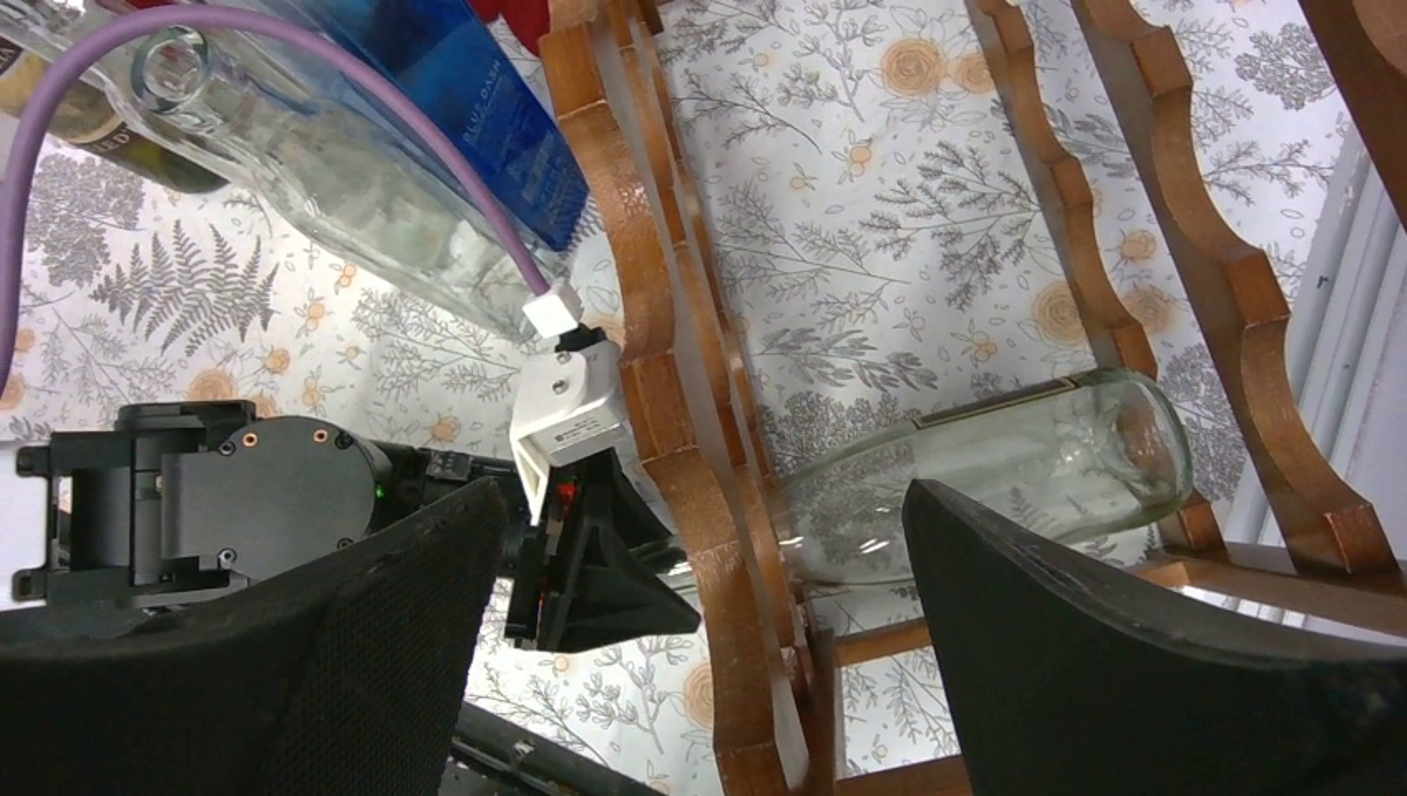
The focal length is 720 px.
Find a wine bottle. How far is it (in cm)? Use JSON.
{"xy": [1012, 465], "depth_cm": 34.9}
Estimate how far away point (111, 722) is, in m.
0.053
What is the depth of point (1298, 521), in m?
0.269
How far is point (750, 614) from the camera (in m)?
0.187
